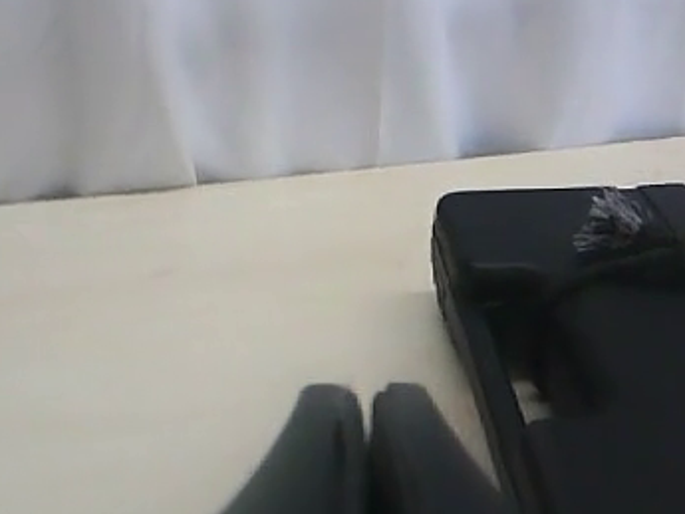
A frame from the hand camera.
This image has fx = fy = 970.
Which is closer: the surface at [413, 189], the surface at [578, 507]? The surface at [578, 507].
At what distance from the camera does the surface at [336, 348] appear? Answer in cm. 51.1 centimetres.
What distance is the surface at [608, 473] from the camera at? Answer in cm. 34.1 centimetres.
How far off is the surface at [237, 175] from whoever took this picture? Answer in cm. 70.1 centimetres.
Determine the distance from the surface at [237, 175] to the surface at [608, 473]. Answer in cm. 42.0 centimetres.
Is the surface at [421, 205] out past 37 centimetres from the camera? Yep.
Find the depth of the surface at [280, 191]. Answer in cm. 68.8 centimetres.
